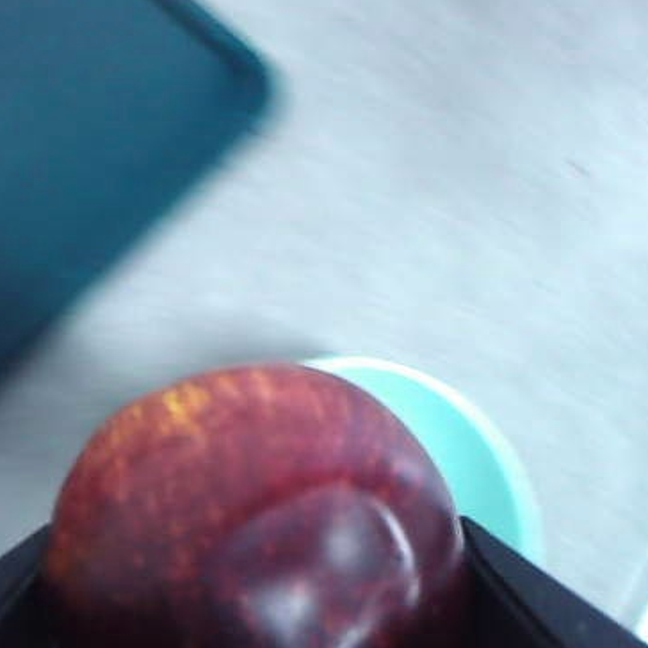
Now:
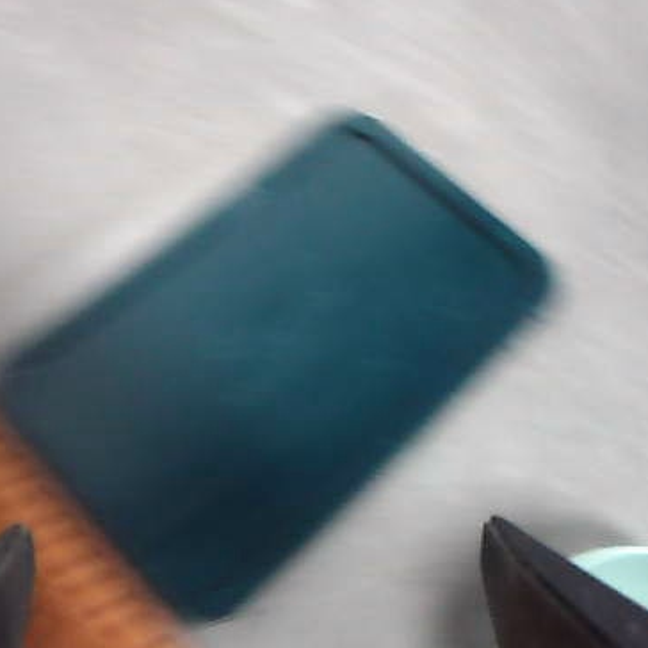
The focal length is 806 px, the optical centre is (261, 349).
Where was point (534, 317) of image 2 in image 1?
[252, 130]
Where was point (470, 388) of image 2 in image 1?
[175, 210]
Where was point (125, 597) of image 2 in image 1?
out of view
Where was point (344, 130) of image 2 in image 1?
out of view
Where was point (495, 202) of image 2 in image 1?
out of view
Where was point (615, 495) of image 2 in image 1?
[333, 323]
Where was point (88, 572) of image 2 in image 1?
out of view
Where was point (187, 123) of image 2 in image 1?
out of view
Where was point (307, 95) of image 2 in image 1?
out of view
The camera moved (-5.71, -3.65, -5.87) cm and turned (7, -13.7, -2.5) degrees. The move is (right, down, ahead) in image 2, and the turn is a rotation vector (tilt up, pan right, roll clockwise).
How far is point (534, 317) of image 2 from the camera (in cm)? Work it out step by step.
Match in image 1: (252, 130)
Lens distortion: small
With the camera's turn undone = (252, 130) rotated by (-7, 13.7, 2.5) degrees = (453, 233)
Parallax in y = 233 − 317 = -84 px
Pixels from centre = 233 − 349 = -116 px
Depth = (focal length × move down − pixels from centre × move ahead) ÷ parallax = (806 × (-3.65) − (-116) × (-5.87)) ÷ (-84) = (-2941.9 − 680.92) ÷ (-84) = -3622.82 ÷ (-84) = 43.1 cm
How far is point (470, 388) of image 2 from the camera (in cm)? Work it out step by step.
Match in image 1: (175, 210)
Lens distortion: small
With the camera's turn undone = (175, 210) rotated by (-7, 13.7, 2.5) degrees = (373, 311)
Parallax in x = 373 − 470 = -97 px
Pixels from centre = 373 − 261 = 112 px
Depth = (focal length × move right − pixels from centre × move ahead) ÷ parallax = (806 × (-5.71) − 112 × (-5.87)) ÷ (-97) = (-4602.26 − (-657.44)) ÷ (-97) = -3944.82 ÷ (-97) = 40.7 cm
